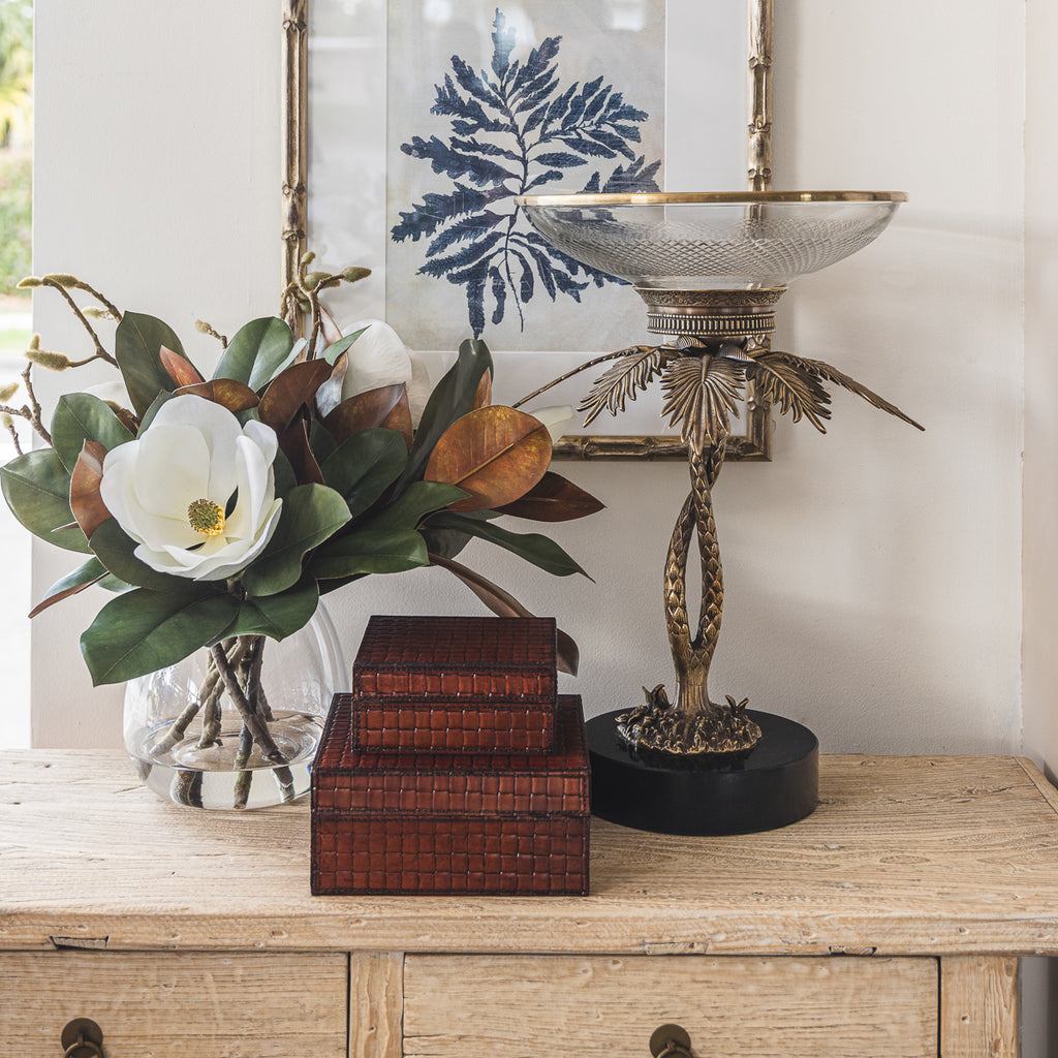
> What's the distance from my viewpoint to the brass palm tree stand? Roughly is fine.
Approximately 1.3 m
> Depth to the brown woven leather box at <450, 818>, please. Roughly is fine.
Approximately 1.2 m
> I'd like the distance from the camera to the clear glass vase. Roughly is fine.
Approximately 1.4 m
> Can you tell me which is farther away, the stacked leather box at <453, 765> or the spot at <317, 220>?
The spot at <317, 220>
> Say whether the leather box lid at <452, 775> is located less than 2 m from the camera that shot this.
Yes
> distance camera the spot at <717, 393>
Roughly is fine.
Approximately 1.3 m
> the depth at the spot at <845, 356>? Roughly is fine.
Approximately 1.6 m
